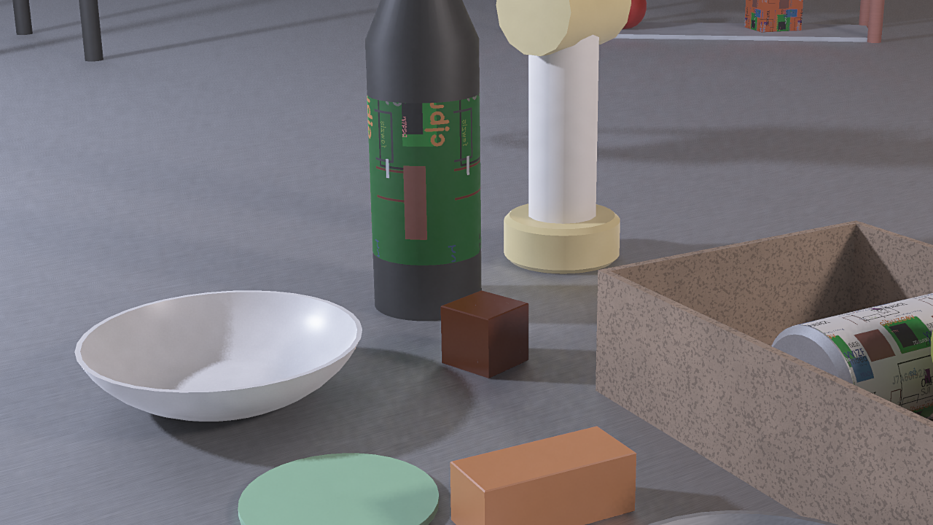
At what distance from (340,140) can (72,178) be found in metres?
0.297

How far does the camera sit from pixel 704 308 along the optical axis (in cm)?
78.6

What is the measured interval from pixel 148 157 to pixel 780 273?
77.9 centimetres

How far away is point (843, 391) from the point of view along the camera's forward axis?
0.582m

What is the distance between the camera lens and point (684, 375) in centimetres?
68.7

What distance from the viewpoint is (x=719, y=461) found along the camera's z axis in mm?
673

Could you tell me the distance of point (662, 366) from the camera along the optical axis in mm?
704

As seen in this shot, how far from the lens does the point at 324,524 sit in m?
0.612

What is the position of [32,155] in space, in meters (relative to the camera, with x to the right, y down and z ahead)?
(-0.463, -0.114, 1.384)

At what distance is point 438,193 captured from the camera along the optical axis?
85.9cm

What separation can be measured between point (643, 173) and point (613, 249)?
0.991 feet

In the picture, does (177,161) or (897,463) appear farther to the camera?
(177,161)

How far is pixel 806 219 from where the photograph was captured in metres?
1.112

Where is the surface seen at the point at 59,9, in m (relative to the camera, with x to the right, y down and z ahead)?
(-0.840, -0.523, 2.679)

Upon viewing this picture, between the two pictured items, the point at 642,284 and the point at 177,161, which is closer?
the point at 642,284

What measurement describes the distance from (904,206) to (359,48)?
1142 mm

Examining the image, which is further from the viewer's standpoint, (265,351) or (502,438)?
(265,351)
